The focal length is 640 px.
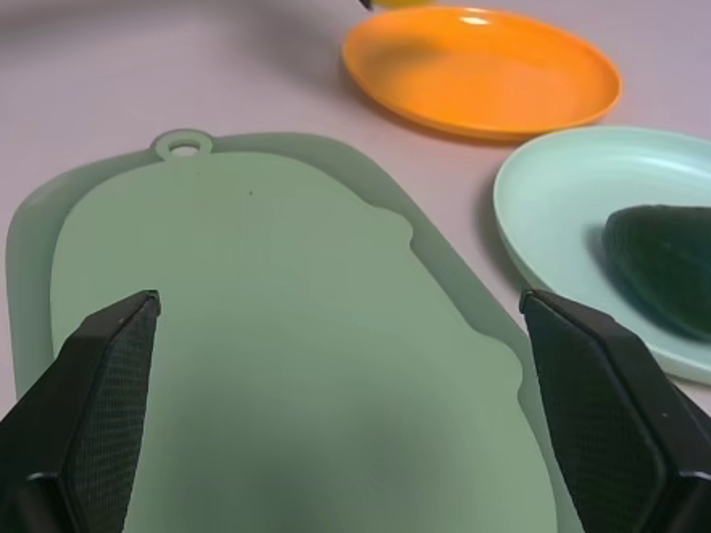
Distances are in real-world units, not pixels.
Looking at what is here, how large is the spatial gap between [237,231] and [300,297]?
0.056 m

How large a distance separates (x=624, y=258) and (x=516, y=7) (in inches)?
14.64

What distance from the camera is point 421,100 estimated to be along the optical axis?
1.462ft

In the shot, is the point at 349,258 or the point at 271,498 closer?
the point at 271,498

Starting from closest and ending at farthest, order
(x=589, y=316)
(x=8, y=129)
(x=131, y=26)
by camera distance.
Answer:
(x=589, y=316) < (x=8, y=129) < (x=131, y=26)

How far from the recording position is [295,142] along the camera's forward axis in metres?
0.395

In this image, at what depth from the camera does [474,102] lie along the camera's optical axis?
1.481 feet

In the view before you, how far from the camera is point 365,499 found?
0.226 m

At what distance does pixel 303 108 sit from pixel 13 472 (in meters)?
0.376

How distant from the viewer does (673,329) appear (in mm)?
300

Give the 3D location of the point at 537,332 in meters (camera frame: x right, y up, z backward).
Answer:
(0.035, -0.013, -0.126)

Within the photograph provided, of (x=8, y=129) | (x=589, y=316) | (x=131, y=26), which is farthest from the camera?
(x=131, y=26)

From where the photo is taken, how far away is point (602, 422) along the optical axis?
3.90 inches

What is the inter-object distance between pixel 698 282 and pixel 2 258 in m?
0.316

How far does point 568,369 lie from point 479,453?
0.144 metres

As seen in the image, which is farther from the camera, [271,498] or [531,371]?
[531,371]

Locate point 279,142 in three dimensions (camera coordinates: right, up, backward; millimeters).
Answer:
(-47, 77, -392)

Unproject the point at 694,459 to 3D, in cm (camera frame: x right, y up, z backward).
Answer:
(4.2, -2.4, -8.3)

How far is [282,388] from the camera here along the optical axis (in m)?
0.256

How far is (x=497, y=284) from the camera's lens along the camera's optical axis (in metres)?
0.318

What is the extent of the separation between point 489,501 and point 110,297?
0.596 feet

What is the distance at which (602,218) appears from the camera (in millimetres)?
360
